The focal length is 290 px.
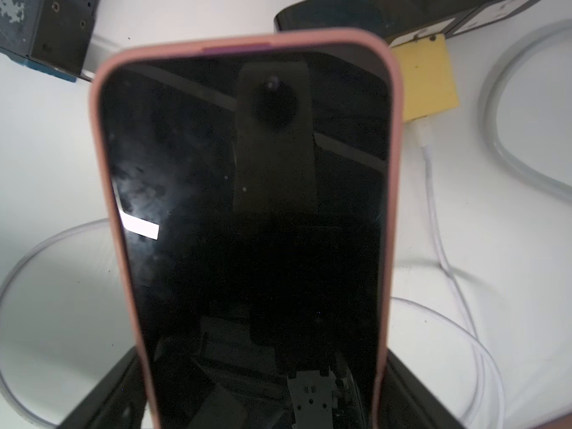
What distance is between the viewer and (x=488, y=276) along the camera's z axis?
0.733ft

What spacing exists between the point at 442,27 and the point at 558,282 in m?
0.185

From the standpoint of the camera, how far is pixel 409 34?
164 millimetres

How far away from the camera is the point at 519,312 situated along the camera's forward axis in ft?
0.745

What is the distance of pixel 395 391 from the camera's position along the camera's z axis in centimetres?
8.3

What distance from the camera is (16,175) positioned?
20.5cm

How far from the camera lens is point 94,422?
0.211ft

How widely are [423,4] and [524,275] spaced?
18.6cm

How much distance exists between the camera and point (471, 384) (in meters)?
0.233

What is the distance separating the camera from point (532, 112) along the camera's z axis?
8.26 inches

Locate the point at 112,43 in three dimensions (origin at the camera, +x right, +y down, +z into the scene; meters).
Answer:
(-0.129, -0.119, 0.196)

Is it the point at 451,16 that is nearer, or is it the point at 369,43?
the point at 369,43

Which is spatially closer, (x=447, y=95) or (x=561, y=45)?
(x=447, y=95)

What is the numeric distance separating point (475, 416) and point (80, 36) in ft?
1.274

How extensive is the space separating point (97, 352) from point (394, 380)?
23.6cm

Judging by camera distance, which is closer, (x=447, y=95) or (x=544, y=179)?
(x=447, y=95)

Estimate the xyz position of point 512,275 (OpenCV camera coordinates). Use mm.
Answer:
(159, 40, 224)
